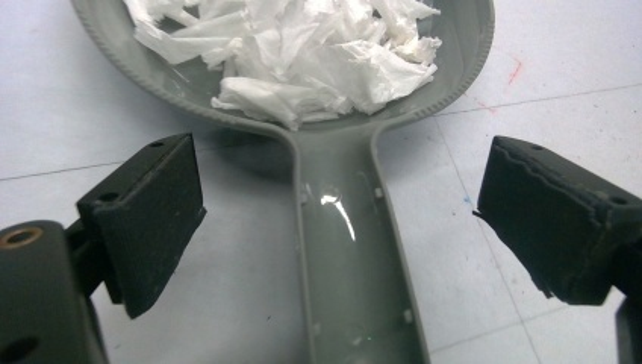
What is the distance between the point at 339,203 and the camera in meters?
0.095

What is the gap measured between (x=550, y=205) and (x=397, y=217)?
0.204 feet

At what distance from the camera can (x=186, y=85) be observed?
0.124 meters

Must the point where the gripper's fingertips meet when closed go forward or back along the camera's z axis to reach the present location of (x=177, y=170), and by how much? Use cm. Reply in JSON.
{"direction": "back", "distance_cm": 2.9}

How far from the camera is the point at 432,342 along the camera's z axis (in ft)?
0.372

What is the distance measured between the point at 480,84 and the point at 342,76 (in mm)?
85

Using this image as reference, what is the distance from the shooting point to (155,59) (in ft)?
0.397

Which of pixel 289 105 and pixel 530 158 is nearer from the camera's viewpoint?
pixel 530 158

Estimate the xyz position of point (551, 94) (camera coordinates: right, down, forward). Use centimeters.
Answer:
(11.8, -4.5, 16.7)

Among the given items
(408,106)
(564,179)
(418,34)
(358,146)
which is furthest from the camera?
(418,34)

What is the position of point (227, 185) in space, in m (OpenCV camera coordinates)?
(-0.035, 0.001, 0.124)

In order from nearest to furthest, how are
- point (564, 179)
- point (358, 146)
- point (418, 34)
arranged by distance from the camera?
point (564, 179), point (358, 146), point (418, 34)

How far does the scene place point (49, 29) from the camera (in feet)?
0.457

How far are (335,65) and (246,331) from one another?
3.76 inches

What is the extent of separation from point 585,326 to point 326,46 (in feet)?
0.470

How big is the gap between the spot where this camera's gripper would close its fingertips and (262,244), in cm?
3.8

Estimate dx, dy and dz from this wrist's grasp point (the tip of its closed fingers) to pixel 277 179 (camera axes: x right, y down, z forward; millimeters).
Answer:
(-21, 4, 20)

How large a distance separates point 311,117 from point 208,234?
0.183ft

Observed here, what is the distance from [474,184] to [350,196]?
0.072m

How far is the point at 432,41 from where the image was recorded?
0.146 m

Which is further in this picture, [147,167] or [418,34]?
[418,34]

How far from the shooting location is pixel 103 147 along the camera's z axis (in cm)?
12.4

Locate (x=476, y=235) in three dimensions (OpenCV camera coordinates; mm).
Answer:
(62, 21, 131)

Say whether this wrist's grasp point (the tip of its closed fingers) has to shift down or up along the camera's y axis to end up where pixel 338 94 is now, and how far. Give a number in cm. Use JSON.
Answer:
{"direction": "up", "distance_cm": 2.7}

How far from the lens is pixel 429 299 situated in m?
0.119

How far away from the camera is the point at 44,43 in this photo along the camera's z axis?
136 mm

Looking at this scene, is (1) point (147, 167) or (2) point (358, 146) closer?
(1) point (147, 167)
